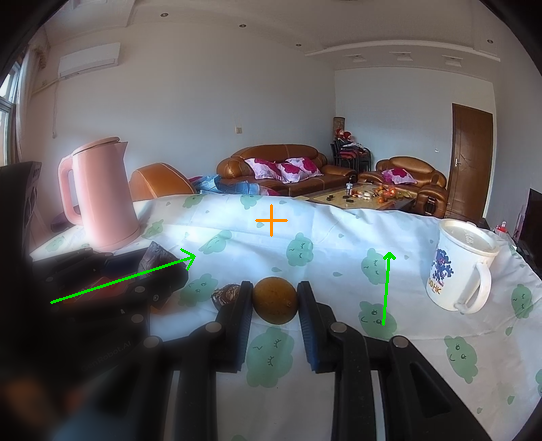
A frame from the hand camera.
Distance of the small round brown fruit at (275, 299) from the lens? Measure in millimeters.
around 104 mm

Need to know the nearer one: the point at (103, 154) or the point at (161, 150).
the point at (103, 154)

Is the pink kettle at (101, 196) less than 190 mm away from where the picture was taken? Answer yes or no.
no

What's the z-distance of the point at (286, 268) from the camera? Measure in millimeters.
around 288 mm

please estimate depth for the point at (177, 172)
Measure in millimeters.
around 1315 mm

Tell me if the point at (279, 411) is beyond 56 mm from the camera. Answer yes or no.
yes

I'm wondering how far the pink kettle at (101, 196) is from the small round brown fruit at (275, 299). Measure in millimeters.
around 406 mm

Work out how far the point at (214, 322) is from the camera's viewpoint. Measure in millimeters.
around 79 mm

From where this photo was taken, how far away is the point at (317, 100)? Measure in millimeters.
around 3518 mm

